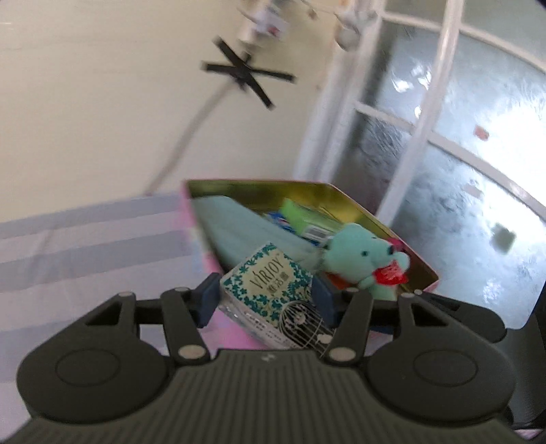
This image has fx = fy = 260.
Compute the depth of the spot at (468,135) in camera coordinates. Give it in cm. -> 34 cm.
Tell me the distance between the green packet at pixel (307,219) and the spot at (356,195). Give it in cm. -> 30 cm.
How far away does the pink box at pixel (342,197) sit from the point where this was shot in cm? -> 45 cm.
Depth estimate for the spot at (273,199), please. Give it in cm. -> 43 cm.
